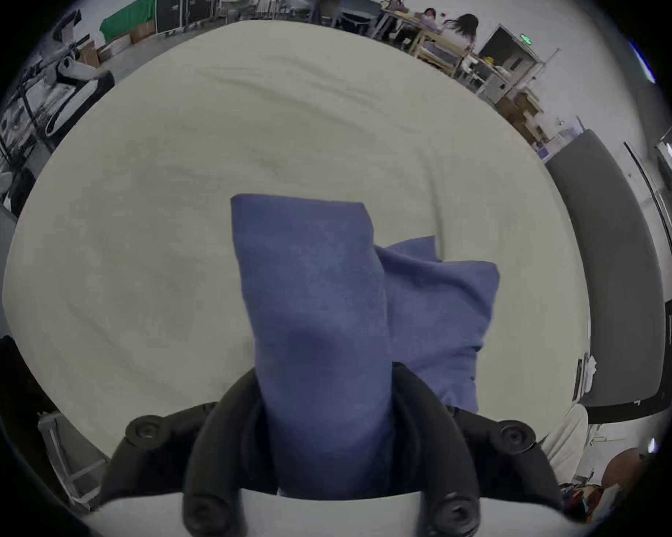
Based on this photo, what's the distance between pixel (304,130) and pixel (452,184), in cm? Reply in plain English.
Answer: A string stretched from pixel (304,130) to pixel (452,184) would measure 23.8 cm.
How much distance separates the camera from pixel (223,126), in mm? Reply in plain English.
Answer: From the lens, pixel (223,126) is about 208 mm away.
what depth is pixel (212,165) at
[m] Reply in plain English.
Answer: From where the picture was taken, pixel (212,165) is about 0.188 m away.
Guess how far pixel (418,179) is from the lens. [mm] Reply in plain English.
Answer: The estimated depth of pixel (418,179) from the camera is 262 mm.
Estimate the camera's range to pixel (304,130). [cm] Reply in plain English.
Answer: The camera is separated from pixel (304,130) by 23.5 cm.
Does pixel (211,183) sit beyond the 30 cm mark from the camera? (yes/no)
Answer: No.
